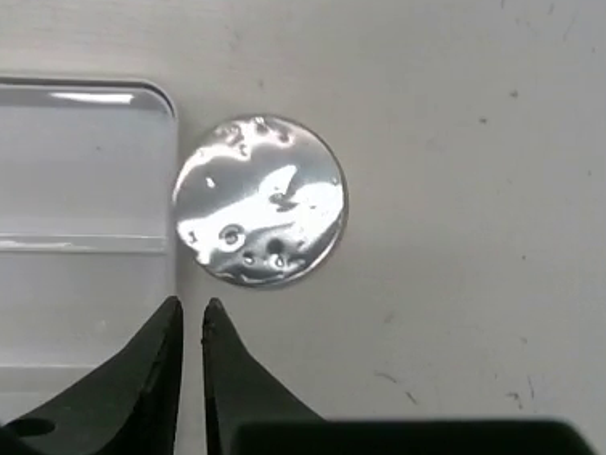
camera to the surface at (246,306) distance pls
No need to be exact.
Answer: 14 in
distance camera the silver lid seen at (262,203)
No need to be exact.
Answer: 14 in
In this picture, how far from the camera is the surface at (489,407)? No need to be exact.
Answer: 16 in
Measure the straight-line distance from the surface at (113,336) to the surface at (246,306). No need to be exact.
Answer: 3 in
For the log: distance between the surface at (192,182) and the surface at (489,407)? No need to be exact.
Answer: 9 in
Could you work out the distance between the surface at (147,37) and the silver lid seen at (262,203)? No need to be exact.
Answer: 4 in
